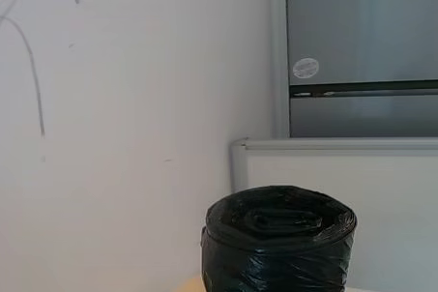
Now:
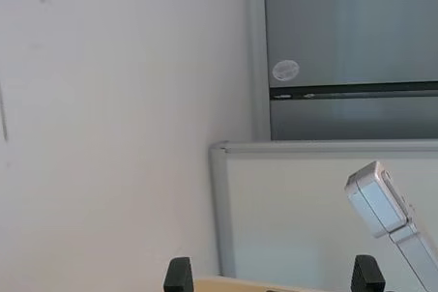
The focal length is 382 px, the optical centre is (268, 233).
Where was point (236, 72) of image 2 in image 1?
[257, 70]
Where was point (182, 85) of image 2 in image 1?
[205, 83]
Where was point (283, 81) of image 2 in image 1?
[303, 79]
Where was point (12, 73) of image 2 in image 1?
[49, 72]
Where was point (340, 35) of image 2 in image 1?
[361, 33]
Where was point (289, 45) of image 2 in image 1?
[310, 44]
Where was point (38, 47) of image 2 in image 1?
[73, 47]
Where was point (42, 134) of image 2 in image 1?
[74, 129]
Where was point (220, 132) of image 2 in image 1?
[241, 129]
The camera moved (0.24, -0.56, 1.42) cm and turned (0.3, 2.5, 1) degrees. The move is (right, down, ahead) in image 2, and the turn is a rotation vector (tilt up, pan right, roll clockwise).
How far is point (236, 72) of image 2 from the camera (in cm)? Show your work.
Match in image 1: (257, 70)
Lens distortion: small
With the camera's turn undone = (257, 70) rotated by (-0.3, -2.5, -1) degrees = (238, 72)
Disparity in x = 238 − 236 = 2 px, too small to triangulate
Depth by eye ≈ 86.9 cm
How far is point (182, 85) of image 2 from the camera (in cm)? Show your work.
Match in image 1: (205, 83)
Lens distortion: small
With the camera's turn undone = (205, 83) rotated by (-0.3, -2.5, -1) degrees = (185, 85)
Disparity in x = 185 − 182 = 3 px, too small to triangulate
Depth by eye ≈ 63.7 cm
